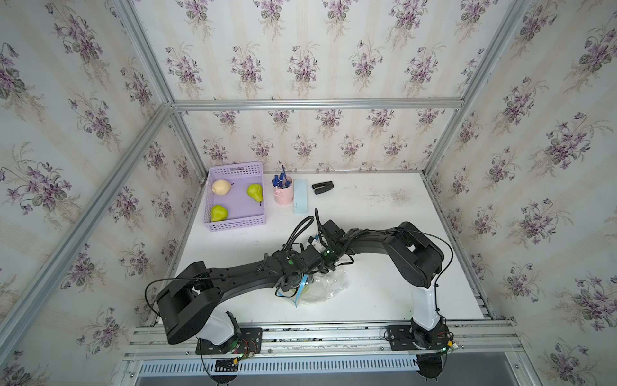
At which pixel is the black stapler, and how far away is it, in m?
(323, 187), 1.134 m
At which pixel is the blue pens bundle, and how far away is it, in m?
(281, 181), 1.074 m
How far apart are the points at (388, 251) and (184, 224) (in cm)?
92.8
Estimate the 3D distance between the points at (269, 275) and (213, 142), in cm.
81.4
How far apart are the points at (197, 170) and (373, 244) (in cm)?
98.6
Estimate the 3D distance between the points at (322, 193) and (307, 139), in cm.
27.1
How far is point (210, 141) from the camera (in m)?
1.120
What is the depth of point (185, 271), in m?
0.454
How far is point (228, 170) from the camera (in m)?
1.158
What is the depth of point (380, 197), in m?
1.134
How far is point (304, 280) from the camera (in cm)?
70.5
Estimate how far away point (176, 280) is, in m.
0.452
